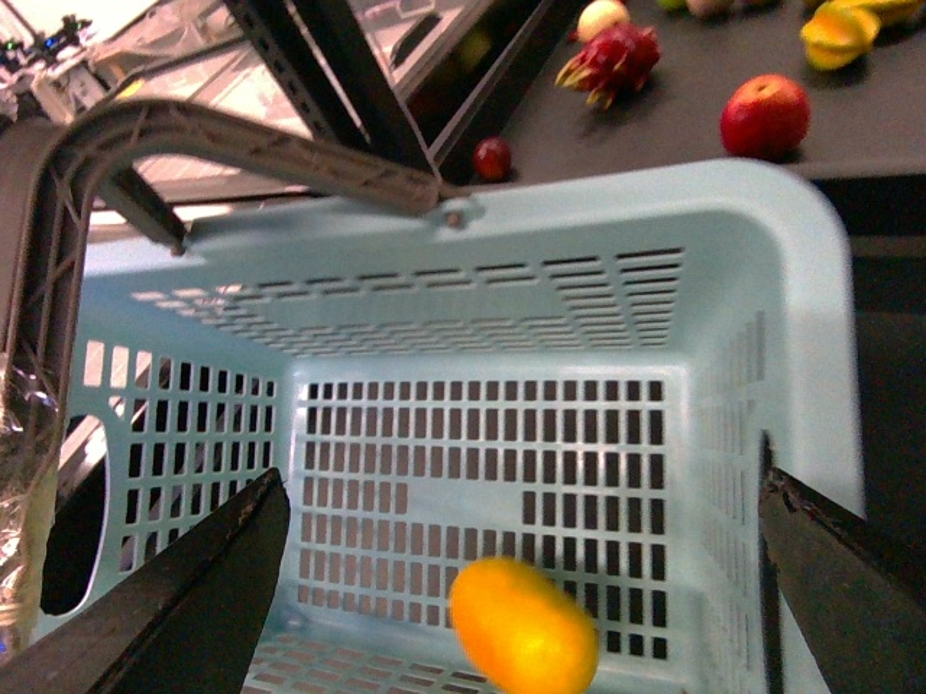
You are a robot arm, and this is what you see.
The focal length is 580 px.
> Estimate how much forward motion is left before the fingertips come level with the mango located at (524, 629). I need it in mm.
130 millimetres
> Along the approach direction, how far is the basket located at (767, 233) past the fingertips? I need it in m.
0.102 metres
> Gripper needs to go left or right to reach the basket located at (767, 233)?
right
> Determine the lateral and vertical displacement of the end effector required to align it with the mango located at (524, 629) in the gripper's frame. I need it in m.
right: 0.027 metres; down: 0.233 metres
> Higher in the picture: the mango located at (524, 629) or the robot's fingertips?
the robot's fingertips
